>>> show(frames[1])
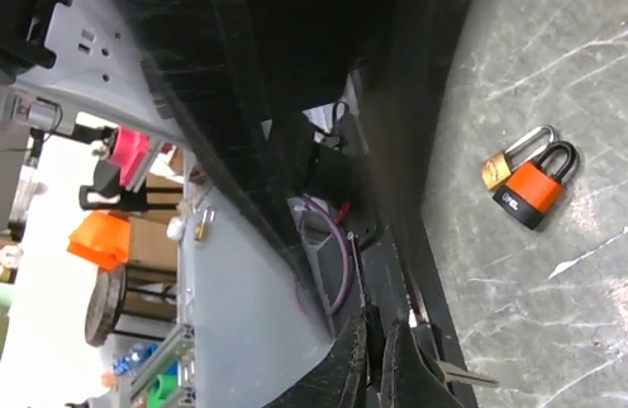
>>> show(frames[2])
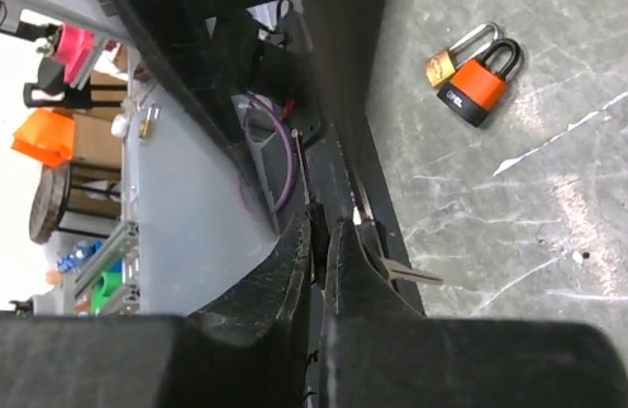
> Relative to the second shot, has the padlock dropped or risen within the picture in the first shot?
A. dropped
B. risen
A
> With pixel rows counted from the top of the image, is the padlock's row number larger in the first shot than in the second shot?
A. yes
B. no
A
